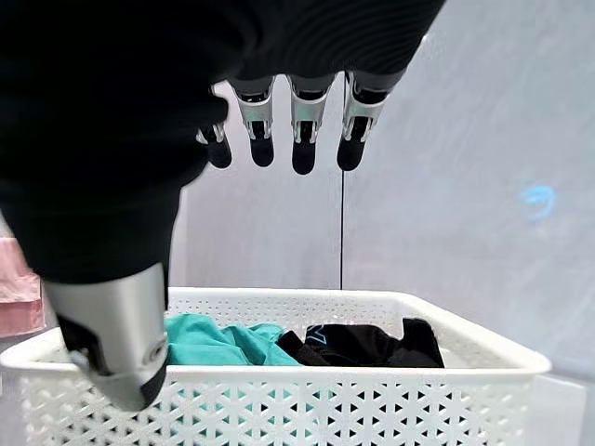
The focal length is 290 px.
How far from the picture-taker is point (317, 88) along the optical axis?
5.07 inches

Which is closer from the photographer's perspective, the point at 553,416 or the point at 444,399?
the point at 444,399

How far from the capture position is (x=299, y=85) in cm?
12.9

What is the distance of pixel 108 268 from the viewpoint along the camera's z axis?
6.4 cm

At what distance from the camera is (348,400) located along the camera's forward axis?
0.744 ft

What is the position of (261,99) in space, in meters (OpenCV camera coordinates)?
(-0.010, -0.061, 0.131)

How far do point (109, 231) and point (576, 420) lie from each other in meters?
0.567

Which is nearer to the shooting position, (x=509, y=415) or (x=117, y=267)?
(x=117, y=267)

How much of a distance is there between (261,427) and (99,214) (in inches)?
8.97

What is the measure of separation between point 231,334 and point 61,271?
0.294 m

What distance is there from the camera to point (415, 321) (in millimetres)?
371

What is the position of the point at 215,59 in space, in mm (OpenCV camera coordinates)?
(-13, -34, 56)

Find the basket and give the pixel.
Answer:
(307,395)

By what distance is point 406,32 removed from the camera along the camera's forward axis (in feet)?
0.247

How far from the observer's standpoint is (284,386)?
22.5 centimetres

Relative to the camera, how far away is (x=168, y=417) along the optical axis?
0.734ft

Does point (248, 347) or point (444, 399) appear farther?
point (248, 347)
